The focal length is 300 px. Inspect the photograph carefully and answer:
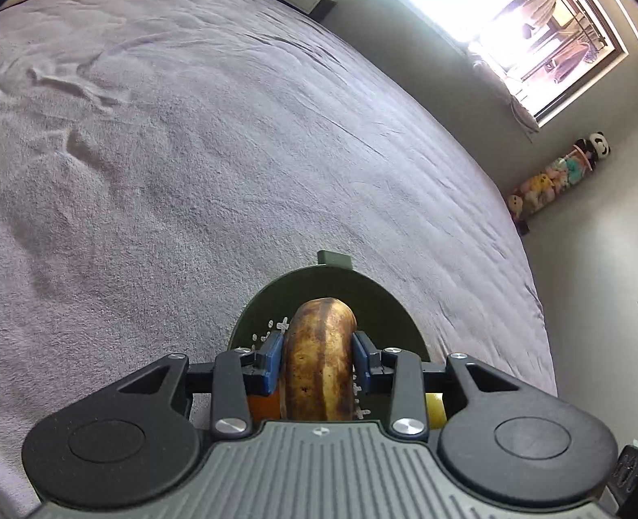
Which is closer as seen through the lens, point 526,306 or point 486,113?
point 526,306

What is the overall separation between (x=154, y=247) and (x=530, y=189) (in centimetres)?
263.4

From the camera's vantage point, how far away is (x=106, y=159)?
251 mm

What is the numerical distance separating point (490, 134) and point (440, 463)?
2.486m

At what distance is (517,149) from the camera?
6.345 ft

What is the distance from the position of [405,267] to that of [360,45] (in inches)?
77.21

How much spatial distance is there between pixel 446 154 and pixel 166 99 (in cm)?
100.7

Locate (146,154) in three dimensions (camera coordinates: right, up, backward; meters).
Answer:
(-0.193, 0.119, -0.286)

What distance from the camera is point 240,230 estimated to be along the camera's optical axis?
31.6 centimetres

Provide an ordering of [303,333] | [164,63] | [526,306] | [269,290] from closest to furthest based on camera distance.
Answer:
[303,333] < [269,290] < [164,63] < [526,306]

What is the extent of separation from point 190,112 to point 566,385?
2024mm

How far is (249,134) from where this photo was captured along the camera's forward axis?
0.409m

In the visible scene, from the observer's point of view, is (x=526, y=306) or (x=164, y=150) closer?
(x=164, y=150)

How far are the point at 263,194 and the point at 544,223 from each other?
8.166ft

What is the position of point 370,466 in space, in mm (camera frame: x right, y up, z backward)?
(10, -40, -49)

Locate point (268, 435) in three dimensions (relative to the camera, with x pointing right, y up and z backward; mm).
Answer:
(-11, -39, -58)

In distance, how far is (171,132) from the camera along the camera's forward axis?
1.058 ft

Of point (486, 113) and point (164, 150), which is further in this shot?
point (486, 113)

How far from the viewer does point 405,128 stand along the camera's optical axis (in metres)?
0.885

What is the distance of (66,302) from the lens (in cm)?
17.6

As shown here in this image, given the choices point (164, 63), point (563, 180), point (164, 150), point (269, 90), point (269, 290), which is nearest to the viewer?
point (269, 290)

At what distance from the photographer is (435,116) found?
1.941 metres

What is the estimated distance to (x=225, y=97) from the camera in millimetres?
425
